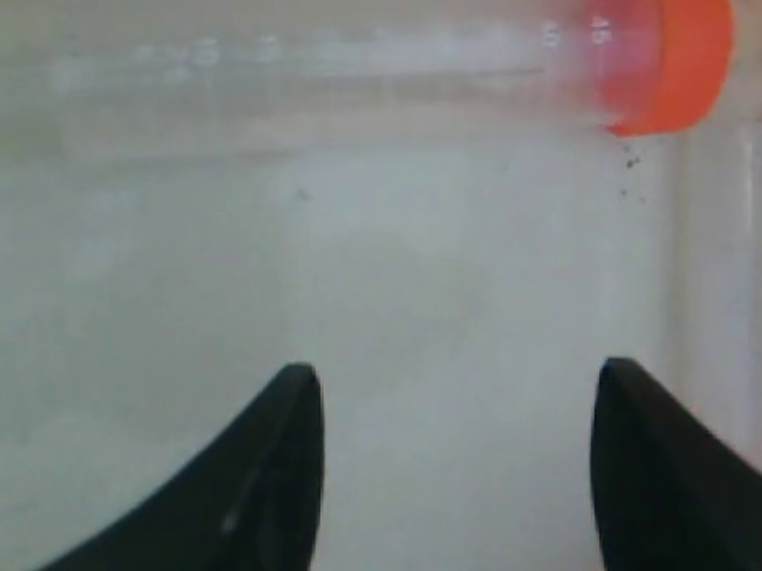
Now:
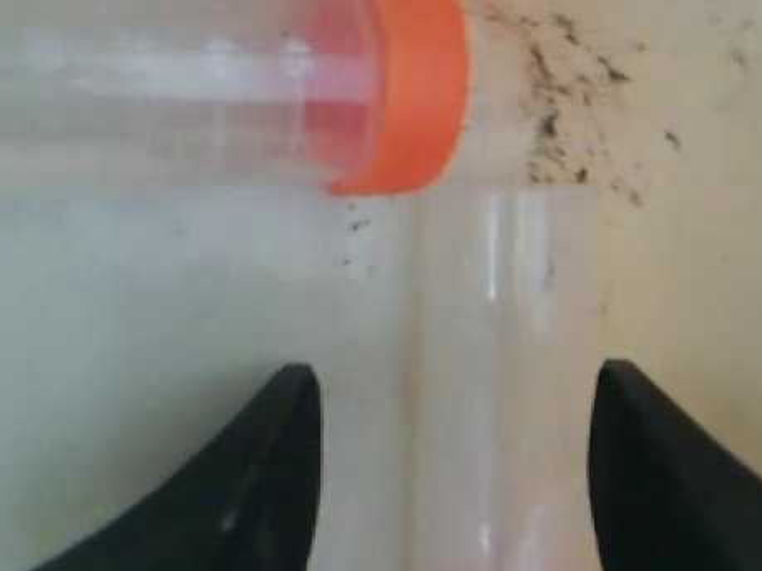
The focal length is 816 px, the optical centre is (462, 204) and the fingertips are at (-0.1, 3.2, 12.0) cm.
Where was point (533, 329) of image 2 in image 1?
out of view
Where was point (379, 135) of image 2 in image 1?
[656, 86]
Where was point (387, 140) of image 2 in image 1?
[663, 90]
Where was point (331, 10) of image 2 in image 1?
out of view
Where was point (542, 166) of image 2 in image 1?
out of view
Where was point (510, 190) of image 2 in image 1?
out of view
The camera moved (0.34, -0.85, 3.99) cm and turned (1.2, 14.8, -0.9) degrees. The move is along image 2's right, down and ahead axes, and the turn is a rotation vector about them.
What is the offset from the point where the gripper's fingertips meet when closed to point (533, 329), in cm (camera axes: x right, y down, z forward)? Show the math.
Match in image 1: out of view, so can't triangulate
Depth by eye ≈ 14.1 cm
Right of the camera = (x − centre x) × depth / focal length = (533 − 462) × 14.1 / 816 = 1.2 cm
Down from the camera = (y − centre y) × depth / focal length = (329 − 204) × 14.1 / 816 = 2.2 cm
Offset = (right, down, depth) − fingertips = (1.2, 2.2, 14.1) − (-0.1, 3.2, 12.0) = (1.3, -1.0, 2.1) cm
Between the fingers? no
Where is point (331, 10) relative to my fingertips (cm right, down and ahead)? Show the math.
Match in image 1: out of view, so can't triangulate
Depth by eye ≈ 10.7 cm
Right of the camera = (x − centre x) × depth / focal length = (331 − 462) × 10.7 / 816 = -1.7 cm
Down from the camera = (y − centre y) × depth / focal length = (10 − 204) × 10.7 / 816 = -2.5 cm
Offset = (right, down, depth) − fingertips = (-1.7, -2.5, 10.7) − (-0.1, 3.2, 12.0) = (-1.6, -5.7, -1.3) cm
Between the fingers? no
